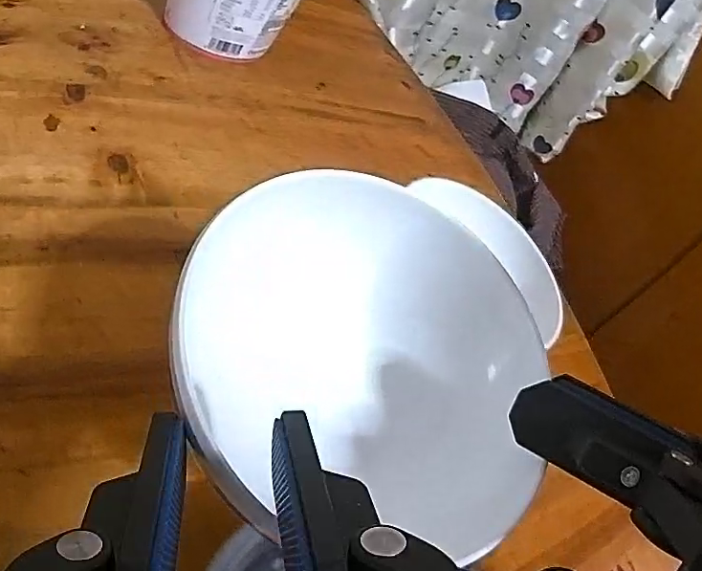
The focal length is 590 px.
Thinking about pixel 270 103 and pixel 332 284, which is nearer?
pixel 332 284

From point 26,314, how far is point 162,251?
7.9 cm

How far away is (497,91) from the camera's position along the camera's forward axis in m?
1.000

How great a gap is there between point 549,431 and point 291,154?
28.2cm

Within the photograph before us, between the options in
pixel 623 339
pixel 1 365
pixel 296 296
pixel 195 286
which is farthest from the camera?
pixel 623 339

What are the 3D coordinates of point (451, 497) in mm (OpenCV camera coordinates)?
(31, 59, 158)

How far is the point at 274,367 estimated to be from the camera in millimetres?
164

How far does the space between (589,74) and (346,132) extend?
2.250ft

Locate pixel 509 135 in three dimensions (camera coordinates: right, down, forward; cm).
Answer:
(25.2, -22.7, 87.1)

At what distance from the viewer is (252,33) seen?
0.401 meters

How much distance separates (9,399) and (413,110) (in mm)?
417

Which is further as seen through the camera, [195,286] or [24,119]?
[24,119]

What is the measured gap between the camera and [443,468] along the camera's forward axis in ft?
0.548

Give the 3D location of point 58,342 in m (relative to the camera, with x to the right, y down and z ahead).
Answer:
(-0.122, 0.025, 0.225)

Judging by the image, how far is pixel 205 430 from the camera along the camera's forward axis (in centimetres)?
11.7

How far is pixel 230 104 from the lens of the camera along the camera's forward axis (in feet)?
1.257

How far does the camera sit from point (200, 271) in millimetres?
134

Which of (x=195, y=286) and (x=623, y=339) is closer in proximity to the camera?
(x=195, y=286)

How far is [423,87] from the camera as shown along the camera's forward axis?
55.6 cm

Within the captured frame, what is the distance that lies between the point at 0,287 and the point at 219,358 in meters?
0.144

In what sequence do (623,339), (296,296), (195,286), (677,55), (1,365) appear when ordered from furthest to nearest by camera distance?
(623,339) > (677,55) > (1,365) > (296,296) > (195,286)

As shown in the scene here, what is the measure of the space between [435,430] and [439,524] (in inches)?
1.29

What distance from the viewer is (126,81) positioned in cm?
34.6
